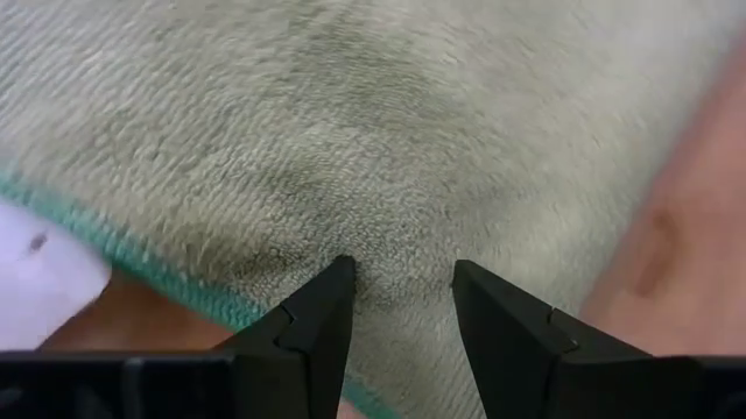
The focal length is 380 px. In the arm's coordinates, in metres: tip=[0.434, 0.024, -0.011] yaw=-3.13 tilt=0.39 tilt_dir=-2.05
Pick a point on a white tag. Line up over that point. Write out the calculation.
White tag: at (55, 274)
Where the gripper would land: (411, 278)
Offset right in the image ≈ -0.087 m
Offset up in the image ≈ 0.006 m
Image right, in the arm's axes = (cos(yaw), sin(yaw)) = (cos(-3.13), sin(-3.13)) = (-1.000, -0.012)
Image up, in the arm's axes = (-sin(yaw), cos(yaw)) = (0.012, -1.000)
Move = offset right * image right + offset up * image up = -0.087 * (-1.000, -0.012) + 0.006 * (0.012, -1.000) = (0.087, -0.005) m
Target = tip + move = (0.434, 0.024) + (0.087, -0.005) = (0.521, 0.019) m
Distance to move = sqrt(0.087^2 + (-0.005)^2) = 0.087 m
Lined up before moving (within 0.02 m)? 0.087 >= 0.02, so no
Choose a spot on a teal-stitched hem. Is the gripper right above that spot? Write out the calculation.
Teal-stitched hem: at (218, 303)
Where the gripper would land: (411, 278)
Offset right in the image ≈ -0.052 m
Offset up in the image ≈ -0.003 m
Image right, in the arm's axes = (cos(yaw), sin(yaw)) = (cos(-3.13), sin(-3.13)) = (-1.000, -0.012)
Image up, in the arm's axes = (-sin(yaw), cos(yaw)) = (0.012, -1.000)
Move = offset right * image right + offset up * image up = -0.052 * (-1.000, -0.012) + (-0.003) * (0.012, -1.000) = (0.052, 0.004) m
Target = tip + move = (0.434, 0.024) + (0.052, 0.004) = (0.486, 0.028) m
Distance to move = sqrt(0.052^2 + 0.004^2) = 0.052 m
Lined up (within 0.02 m)? 0.052 >= 0.02, so no
